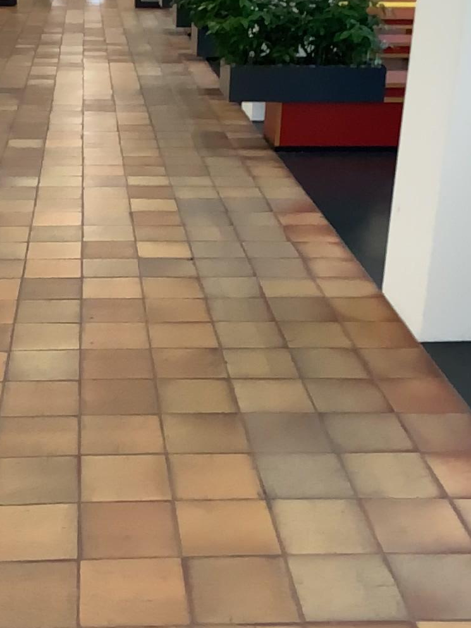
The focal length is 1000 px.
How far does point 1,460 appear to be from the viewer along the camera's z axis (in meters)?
2.84

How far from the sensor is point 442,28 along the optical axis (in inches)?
135

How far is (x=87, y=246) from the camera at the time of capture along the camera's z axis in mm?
4505

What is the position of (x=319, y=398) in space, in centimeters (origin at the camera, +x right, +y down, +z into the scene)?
(27, 28, 332)

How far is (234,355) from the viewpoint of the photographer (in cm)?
358

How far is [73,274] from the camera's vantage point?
4200mm

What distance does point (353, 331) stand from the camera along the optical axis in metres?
3.85

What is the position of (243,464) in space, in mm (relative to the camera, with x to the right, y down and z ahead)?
(23, 434, 2902)

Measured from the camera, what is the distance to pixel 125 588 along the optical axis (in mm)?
2350

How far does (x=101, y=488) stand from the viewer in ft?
9.00

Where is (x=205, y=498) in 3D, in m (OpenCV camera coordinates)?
(-0.08, 0.50, 2.73)

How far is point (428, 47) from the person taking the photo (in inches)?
140
